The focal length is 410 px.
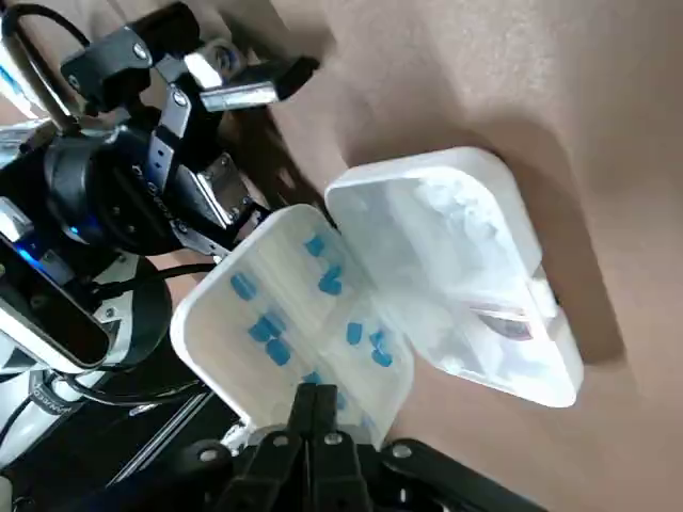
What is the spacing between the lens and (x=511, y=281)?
126 mm

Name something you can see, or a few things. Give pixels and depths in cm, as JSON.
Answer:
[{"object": "box", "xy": [427, 289], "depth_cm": 15.9}]

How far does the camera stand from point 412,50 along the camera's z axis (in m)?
0.112

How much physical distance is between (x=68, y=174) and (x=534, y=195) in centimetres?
20.2

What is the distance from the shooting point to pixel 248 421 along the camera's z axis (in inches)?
5.78

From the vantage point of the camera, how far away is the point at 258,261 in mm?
154

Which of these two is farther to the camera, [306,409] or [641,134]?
[306,409]

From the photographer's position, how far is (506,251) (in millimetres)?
118

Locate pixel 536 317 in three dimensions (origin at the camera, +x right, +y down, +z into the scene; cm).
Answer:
(6.0, 1.9, 12.8)

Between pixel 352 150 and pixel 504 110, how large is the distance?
0.065 metres

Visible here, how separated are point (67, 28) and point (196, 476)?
0.849ft

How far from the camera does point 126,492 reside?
0.291ft

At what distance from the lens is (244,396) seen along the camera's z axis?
0.145m

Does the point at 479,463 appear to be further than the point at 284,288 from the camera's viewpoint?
Yes

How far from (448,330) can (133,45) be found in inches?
6.13

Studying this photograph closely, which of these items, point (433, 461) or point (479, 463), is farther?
point (479, 463)

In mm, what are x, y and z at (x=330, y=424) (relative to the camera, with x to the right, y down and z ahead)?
(-4, 48, 119)

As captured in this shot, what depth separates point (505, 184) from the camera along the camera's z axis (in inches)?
4.35
